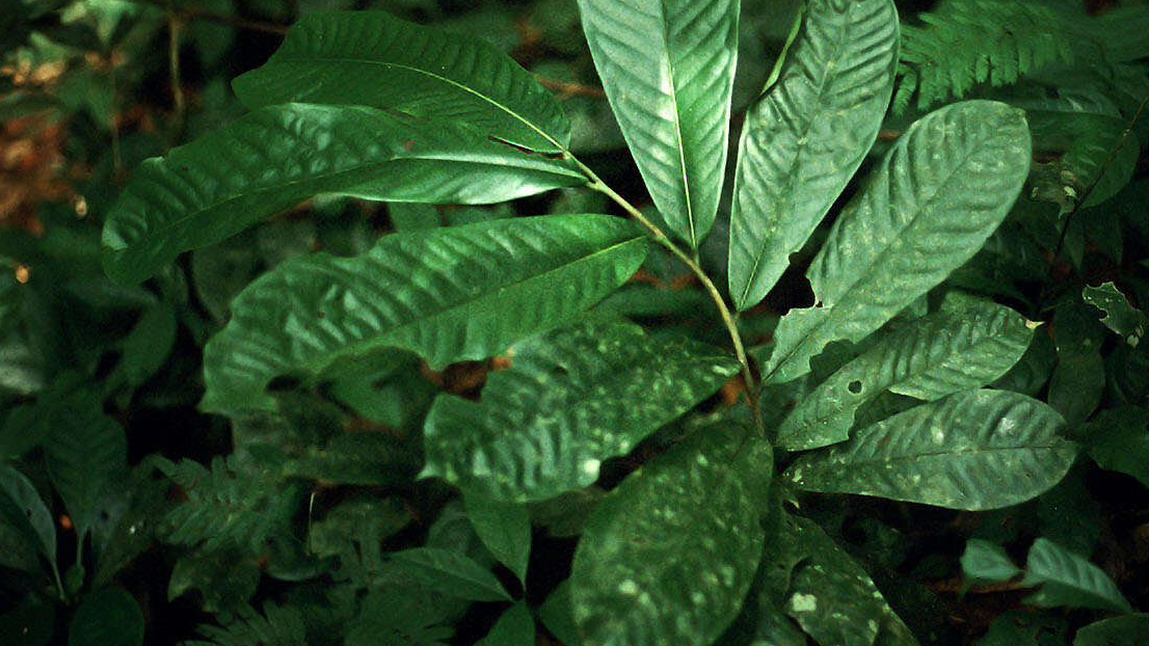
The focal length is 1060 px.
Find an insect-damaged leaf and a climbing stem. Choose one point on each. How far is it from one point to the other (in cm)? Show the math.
Insect-damaged leaf: pixel (672, 549), depth ≈ 40.6 cm
Climbing stem: pixel (696, 271), depth ≈ 50.2 cm
Gap in the image plane ≈ 10.6 cm
Depth gap = 50.2 - 40.6 = 9.6 cm
Total distance = √(gap in the image plane² + depth gap²) = √(10.6² + 9.6²) = 14.3 cm
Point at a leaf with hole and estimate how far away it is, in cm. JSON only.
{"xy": [661, 14], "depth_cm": 50.0}
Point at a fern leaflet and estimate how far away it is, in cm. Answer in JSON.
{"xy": [979, 48], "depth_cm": 55.3}
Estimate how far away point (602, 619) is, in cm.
38.3
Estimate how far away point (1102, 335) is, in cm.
52.6
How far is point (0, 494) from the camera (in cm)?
60.3
